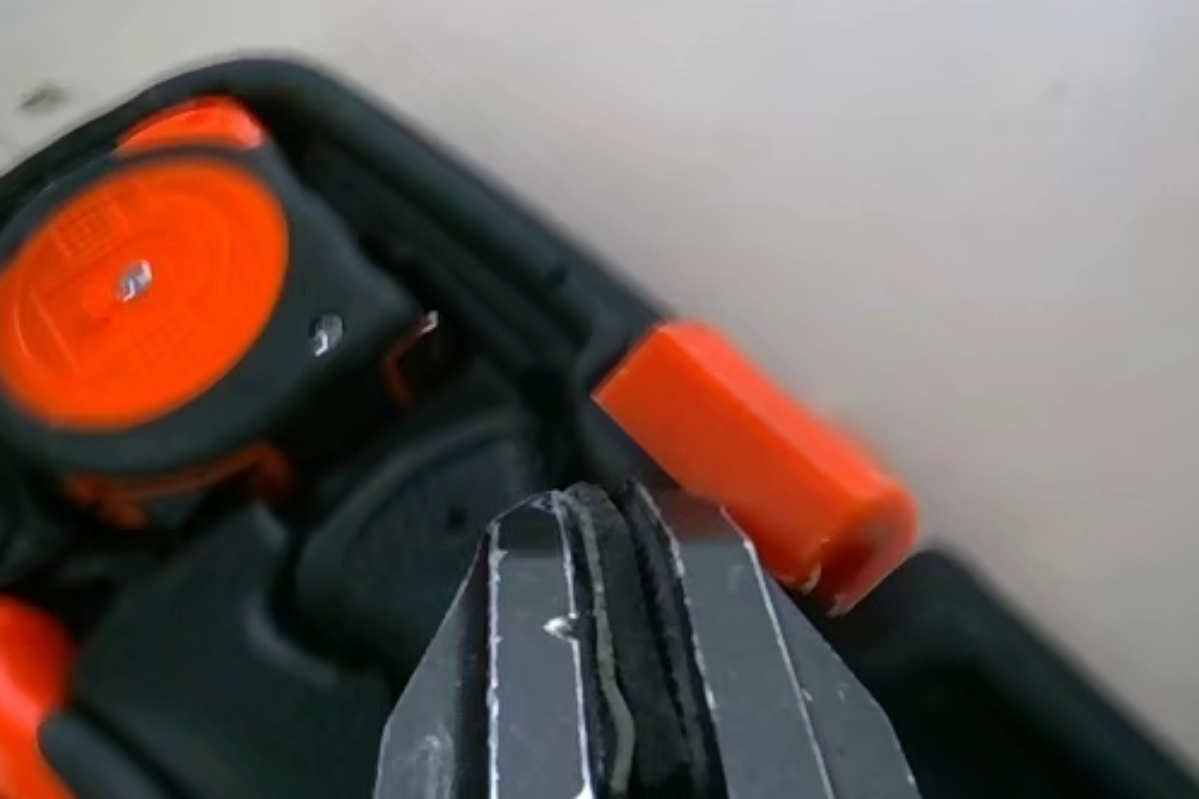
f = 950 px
Q: Width across the tape measure, please.
1: 7.8 centimeters
2: 5.4 centimeters
A: 2
